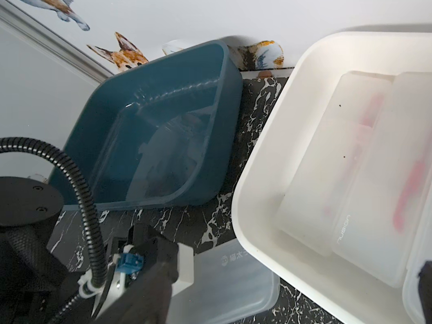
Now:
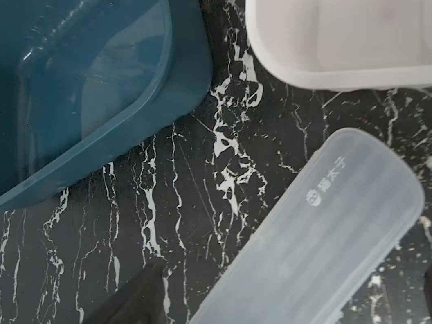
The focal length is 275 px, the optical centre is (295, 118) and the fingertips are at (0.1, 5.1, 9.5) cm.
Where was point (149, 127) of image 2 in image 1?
[171, 205]
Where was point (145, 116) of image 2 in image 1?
[169, 202]
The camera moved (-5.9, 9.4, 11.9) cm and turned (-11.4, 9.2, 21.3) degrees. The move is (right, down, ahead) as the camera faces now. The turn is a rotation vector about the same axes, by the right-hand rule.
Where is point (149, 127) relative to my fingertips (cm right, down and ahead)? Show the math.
Match in image 1: (171, 205)
Lens distortion: small, but non-square pixels can throw off triangulation
Depth ≈ 24.5 cm
Right of the camera = (x − centre x) × depth / focal length = (149 − 295) × 24.5 / 275 = -13.0 cm
Down from the camera = (y − centre y) × depth / focal length = (127 − 118) × 24.5 / 275 = 0.8 cm
Offset = (right, down, depth) − fingertips = (-13.0, 0.8, 24.5) − (0.1, 5.1, 9.5) = (-13.1, -4.3, 15.0) cm
Between the fingers? no
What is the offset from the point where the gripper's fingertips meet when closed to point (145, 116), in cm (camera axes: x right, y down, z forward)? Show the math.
Match in image 1: (169, 202)
Lens distortion: small, but non-square pixels can throw off triangulation
Depth ≈ 21.8 cm
Right of the camera = (x − centre x) × depth / focal length = (145 − 295) × 21.8 / 275 = -11.9 cm
Down from the camera = (y − centre y) × depth / focal length = (116 − 118) × 21.8 / 275 = -0.2 cm
Offset = (right, down, depth) − fingertips = (-11.9, -0.2, 21.8) − (0.1, 5.1, 9.5) = (-12.0, -5.3, 12.3) cm
Between the fingers? no
